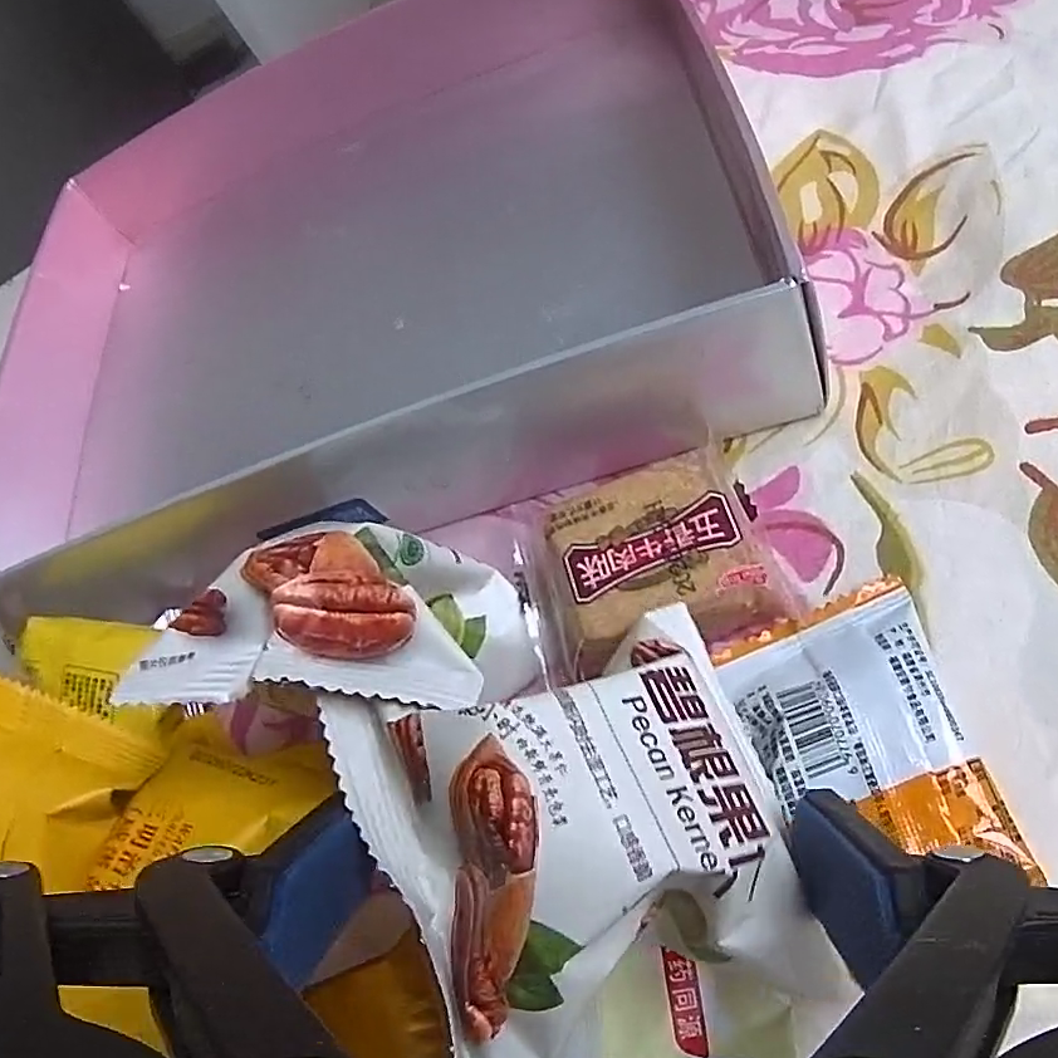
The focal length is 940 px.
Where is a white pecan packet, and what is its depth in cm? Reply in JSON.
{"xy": [365, 607], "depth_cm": 16.3}
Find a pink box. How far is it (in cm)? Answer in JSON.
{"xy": [461, 256], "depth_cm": 27.3}
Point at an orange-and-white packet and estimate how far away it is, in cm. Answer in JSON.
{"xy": [838, 699], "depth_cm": 17.5}
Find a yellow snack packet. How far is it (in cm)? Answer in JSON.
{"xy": [15, 772], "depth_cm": 18.2}
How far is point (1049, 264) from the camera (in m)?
0.207
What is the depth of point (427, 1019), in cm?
17.2
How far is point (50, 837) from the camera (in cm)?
17.5
